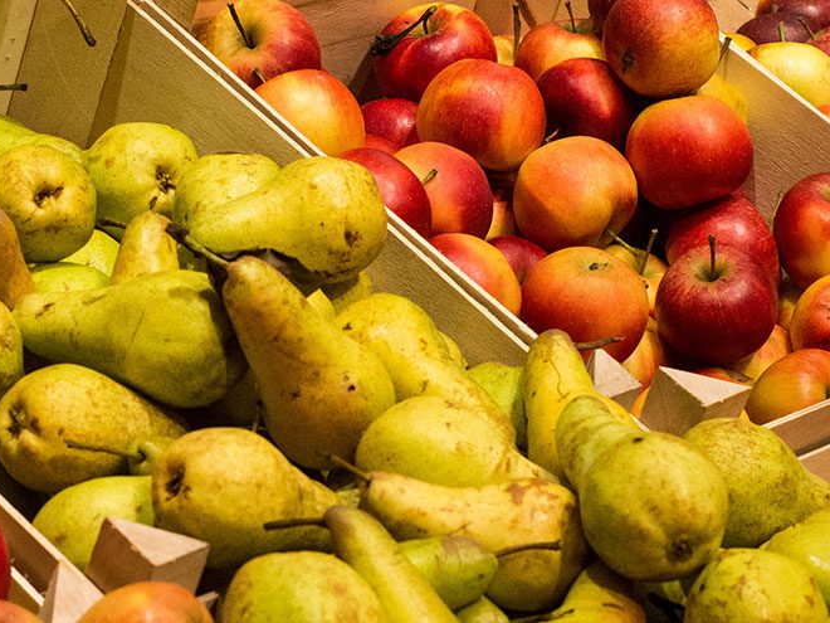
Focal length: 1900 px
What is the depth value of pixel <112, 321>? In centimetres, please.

87.9

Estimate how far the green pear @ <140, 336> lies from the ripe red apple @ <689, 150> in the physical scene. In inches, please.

18.2

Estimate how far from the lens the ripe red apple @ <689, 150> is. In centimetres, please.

118.9

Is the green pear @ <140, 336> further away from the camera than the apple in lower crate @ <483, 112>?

No.

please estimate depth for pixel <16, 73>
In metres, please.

1.155

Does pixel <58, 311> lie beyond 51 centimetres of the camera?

Yes.

